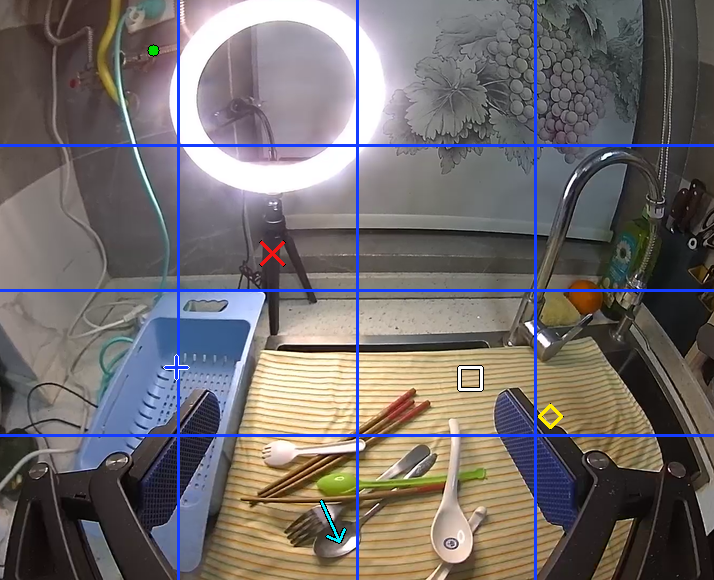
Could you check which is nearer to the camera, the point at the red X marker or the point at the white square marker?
point at the white square marker
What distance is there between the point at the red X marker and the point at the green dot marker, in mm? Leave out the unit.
374
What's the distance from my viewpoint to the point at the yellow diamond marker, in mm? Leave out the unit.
336
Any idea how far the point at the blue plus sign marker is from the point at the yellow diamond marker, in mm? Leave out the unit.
528
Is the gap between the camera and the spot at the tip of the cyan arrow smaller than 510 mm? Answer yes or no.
yes
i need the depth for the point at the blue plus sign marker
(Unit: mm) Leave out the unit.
436
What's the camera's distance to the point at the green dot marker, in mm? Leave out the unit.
309
